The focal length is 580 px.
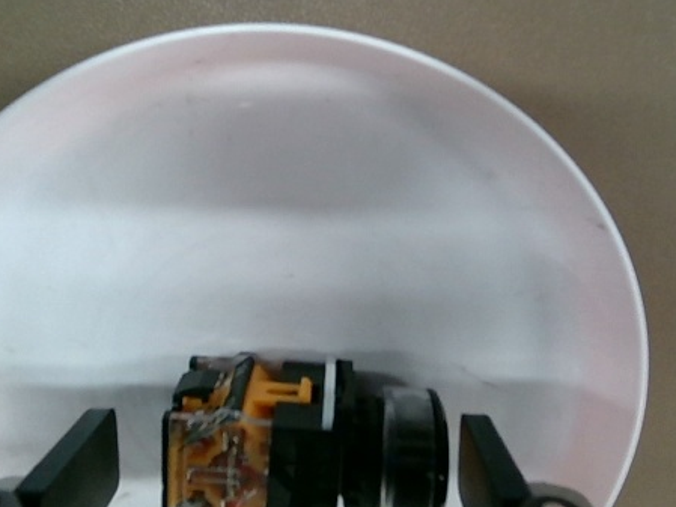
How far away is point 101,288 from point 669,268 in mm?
151

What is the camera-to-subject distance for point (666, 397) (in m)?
0.17

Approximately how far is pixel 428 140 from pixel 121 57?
0.229ft

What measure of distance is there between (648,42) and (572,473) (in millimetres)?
115

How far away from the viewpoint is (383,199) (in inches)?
5.67

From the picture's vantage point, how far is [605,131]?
0.477 feet

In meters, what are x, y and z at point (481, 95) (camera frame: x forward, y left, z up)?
(0.123, -0.030, 0.034)

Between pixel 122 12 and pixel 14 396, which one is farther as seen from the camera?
pixel 14 396

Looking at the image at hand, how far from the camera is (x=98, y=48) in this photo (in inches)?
5.18

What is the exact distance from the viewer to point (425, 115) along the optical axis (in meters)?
0.13

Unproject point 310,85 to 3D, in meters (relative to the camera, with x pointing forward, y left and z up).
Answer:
(0.129, 0.006, 0.038)

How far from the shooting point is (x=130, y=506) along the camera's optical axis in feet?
0.56

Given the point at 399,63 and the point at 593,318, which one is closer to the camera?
the point at 399,63

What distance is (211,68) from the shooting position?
0.12m

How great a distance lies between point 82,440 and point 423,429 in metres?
0.08

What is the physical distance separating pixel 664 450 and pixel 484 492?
8.3 centimetres

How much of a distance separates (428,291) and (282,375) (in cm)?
4.4

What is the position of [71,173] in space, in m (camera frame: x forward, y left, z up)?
(0.135, 0.063, 0.019)

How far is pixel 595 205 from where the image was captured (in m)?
0.13

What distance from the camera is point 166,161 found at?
5.40 inches

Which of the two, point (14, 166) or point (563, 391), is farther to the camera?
point (563, 391)
